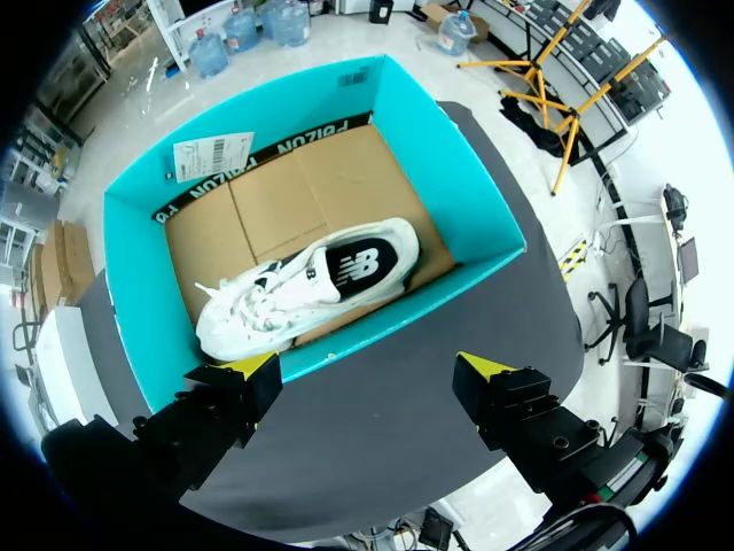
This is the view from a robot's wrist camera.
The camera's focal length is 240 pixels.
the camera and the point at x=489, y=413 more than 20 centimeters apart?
no
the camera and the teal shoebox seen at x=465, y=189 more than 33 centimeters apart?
no
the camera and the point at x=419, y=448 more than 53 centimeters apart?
no
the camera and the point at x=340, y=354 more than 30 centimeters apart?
no
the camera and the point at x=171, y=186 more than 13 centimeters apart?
yes
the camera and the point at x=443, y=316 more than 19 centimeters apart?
yes
